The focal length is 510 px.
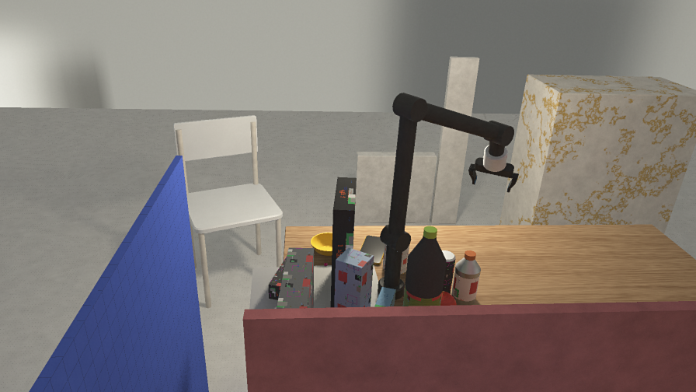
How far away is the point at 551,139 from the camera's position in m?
2.447

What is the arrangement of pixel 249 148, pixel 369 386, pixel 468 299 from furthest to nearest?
pixel 249 148, pixel 468 299, pixel 369 386

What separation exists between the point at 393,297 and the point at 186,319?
74.5cm

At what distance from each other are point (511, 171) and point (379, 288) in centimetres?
50.5

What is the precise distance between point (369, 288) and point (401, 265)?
270mm

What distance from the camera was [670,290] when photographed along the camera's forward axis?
1.496 meters

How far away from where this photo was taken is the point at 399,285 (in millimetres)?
1410

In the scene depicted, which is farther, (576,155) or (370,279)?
(576,155)

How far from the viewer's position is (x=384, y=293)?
135.2 centimetres

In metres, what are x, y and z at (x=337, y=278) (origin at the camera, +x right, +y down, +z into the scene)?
(-0.025, 0.197, 1.227)

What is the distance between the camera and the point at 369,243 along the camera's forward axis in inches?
65.22

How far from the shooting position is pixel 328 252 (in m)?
1.560

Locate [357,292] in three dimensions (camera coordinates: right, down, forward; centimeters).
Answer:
(2.3, 22.7, 121.2)

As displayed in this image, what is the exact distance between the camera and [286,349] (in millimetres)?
674

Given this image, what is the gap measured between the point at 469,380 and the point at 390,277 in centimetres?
66.6

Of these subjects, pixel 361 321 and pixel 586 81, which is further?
pixel 586 81

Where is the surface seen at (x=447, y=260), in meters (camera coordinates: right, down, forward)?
(0.264, 0.170, 1.355)

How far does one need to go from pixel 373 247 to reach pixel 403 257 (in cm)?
16.7

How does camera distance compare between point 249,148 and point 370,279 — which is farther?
point 249,148

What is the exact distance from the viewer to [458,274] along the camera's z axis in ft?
4.494

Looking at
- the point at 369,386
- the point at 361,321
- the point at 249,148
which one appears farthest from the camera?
the point at 249,148

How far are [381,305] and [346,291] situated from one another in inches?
5.06

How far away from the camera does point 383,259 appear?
1.531 m
